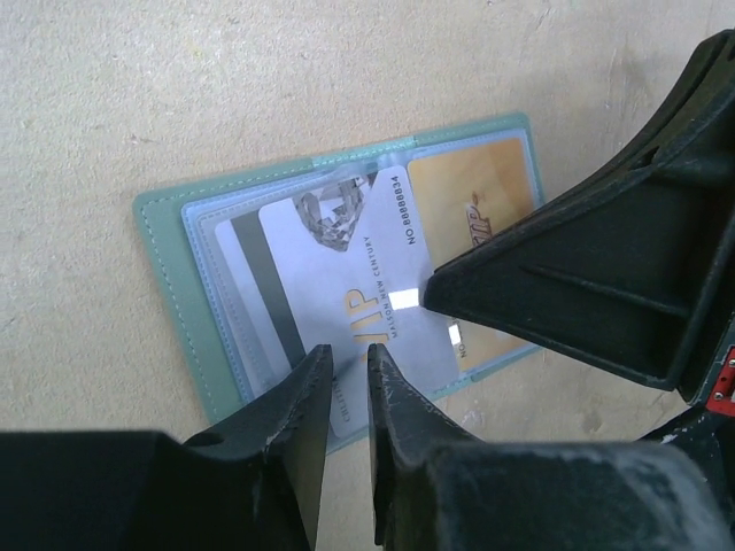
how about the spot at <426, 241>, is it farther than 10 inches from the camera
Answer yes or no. no
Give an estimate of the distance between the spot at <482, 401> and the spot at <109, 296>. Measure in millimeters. Around 148 millimeters.
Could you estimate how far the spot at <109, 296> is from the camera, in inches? I'd say 5.2 inches.
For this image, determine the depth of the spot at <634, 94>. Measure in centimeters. Roughly 22.8 centimeters from the viewpoint.
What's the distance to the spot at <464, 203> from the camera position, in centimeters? Maybe 18.0 centimeters.
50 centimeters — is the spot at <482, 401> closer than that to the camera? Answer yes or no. yes
